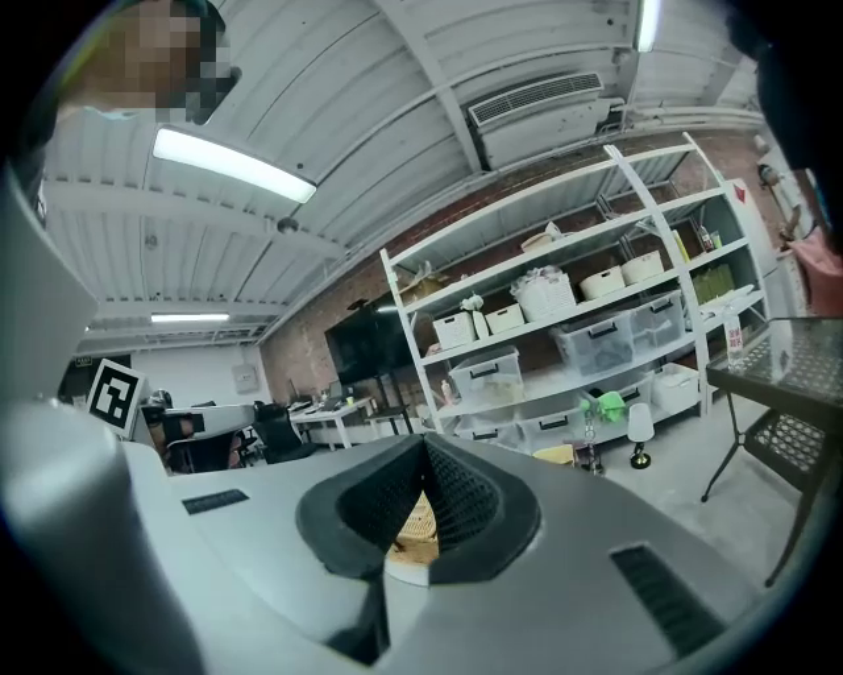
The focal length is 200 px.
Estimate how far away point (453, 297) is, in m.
1.533
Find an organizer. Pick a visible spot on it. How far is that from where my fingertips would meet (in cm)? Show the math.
Where the fingertips would meet: at (410, 431), depth ≈ 10.7 cm
Organizer: at (488, 379), depth ≈ 112.7 cm
Ahead = object depth - fingertip depth = 112.7 - 10.7 = 102.0 cm
Right of the fingertips ≈ 38.9 cm
Down from the fingertips ≈ 18.9 cm
Distance = √(ahead² + right² + down²) = √(102.0² + 38.9² + 18.9²) = 110.8 cm
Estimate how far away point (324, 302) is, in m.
2.905
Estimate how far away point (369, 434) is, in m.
2.577
